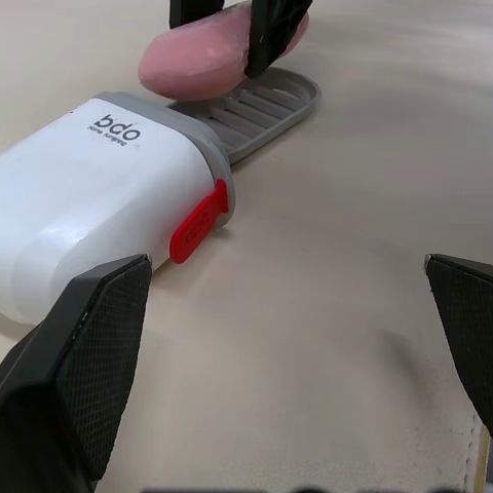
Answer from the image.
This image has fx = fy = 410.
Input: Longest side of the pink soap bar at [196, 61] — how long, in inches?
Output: 1.9in
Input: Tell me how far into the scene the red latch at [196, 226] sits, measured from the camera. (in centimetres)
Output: 13.4cm
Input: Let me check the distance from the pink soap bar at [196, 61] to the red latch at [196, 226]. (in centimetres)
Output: 7.6cm
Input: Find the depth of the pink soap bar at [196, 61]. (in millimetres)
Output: 165mm
